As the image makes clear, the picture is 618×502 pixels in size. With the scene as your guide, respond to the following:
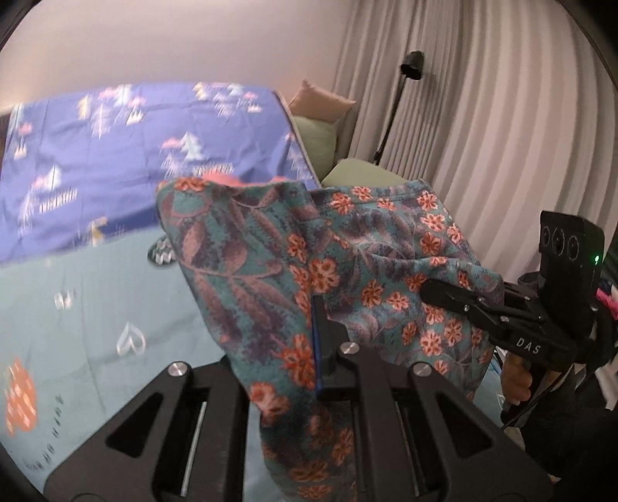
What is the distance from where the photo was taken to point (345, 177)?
1.261m

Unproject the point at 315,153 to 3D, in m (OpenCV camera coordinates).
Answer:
(0.098, -0.511, 1.283)

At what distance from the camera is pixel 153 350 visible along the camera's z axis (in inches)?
9.12

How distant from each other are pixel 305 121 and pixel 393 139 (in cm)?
51.8

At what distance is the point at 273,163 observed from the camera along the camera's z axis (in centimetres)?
100.8

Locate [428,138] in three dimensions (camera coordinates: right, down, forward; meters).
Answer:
(0.683, -0.551, 1.025)

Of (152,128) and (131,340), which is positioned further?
(152,128)

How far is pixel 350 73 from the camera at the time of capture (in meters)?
1.313

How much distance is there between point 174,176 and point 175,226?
0.752m

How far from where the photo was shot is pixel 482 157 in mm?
852

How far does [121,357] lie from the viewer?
20.8 cm

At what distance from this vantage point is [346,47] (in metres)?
1.227

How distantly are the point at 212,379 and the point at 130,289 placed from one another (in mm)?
335

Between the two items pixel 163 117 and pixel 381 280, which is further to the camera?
pixel 163 117

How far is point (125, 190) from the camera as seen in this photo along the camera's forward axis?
580mm

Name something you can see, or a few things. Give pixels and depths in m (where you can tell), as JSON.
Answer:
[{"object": "curtain", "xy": [502, 135]}, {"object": "floral garment", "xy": [347, 270], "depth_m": 0.143}]

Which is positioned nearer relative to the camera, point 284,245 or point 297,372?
point 297,372

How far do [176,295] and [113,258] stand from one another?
171 millimetres
